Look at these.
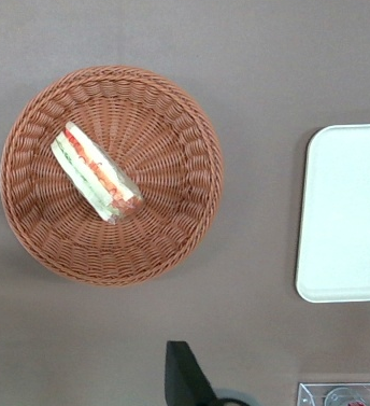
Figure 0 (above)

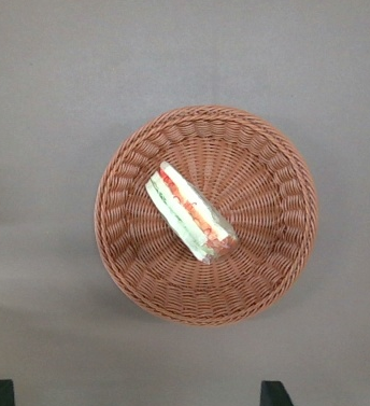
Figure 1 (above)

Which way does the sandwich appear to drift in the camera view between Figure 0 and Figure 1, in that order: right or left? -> right
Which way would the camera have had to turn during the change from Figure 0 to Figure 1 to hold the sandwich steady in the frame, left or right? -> right
